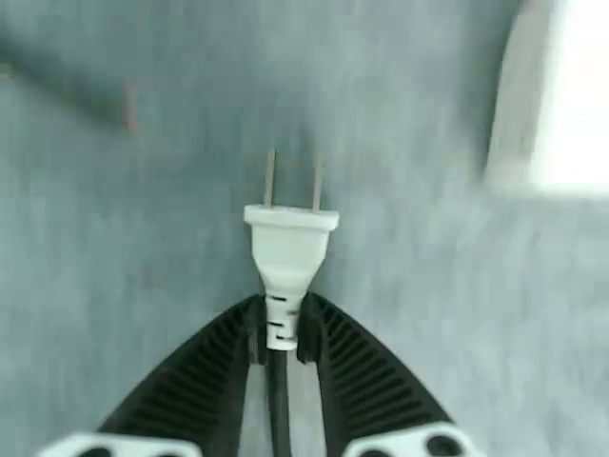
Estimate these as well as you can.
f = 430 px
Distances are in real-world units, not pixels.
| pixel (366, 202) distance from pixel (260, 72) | 1.8 inches |
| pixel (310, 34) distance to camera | 4.4 inches |
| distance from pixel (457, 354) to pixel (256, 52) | 4.0 inches |
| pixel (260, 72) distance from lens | 4.4 inches |
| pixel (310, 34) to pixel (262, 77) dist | 0.7 inches |
